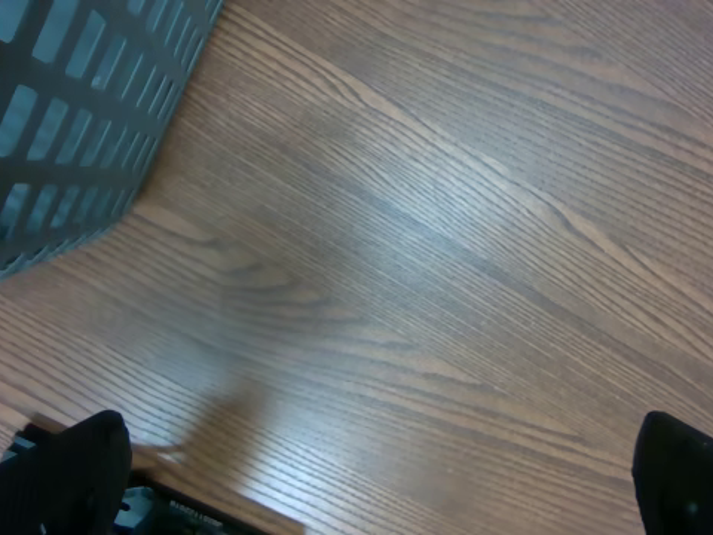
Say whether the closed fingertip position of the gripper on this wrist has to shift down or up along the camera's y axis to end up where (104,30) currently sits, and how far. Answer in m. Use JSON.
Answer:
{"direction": "up", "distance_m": 0.130}

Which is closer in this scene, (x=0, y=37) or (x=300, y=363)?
(x=0, y=37)

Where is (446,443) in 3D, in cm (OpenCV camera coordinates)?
(7.8, 15.3, 41.7)

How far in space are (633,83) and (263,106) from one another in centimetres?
30.1

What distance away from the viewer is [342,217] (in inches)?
15.31

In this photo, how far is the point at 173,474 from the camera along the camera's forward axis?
1.296ft

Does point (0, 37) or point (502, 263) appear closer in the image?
point (0, 37)

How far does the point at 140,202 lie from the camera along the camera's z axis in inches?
15.04

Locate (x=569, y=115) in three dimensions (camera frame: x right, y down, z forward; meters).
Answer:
(0.174, -0.124, 0.387)

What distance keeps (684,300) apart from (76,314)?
20.15 inches

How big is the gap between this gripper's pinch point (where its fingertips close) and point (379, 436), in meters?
0.338

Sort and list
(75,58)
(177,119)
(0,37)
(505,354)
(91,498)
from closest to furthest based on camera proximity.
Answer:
(91,498), (0,37), (75,58), (177,119), (505,354)

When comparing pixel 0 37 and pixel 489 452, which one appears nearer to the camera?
pixel 0 37

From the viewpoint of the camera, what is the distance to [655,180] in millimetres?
397

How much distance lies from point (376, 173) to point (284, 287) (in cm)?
11.8

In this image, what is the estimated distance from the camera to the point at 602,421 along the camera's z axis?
0.420m

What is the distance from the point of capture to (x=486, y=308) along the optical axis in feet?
1.322

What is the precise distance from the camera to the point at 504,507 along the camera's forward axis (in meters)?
0.427

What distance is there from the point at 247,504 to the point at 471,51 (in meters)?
0.419

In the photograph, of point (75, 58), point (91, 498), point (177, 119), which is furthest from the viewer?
point (177, 119)

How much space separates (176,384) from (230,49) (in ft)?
0.883

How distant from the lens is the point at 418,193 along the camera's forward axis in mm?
389

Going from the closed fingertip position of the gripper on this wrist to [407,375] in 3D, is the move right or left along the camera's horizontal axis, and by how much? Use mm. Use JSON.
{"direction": "right", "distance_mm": 41}

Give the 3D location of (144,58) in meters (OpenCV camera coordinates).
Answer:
(-0.107, -0.105, 0.246)

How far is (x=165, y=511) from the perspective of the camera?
35.9 cm

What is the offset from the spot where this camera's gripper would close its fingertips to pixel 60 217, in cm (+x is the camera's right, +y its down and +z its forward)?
(-14.9, -5.9, 14.8)

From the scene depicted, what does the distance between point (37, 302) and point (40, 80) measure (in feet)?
0.894
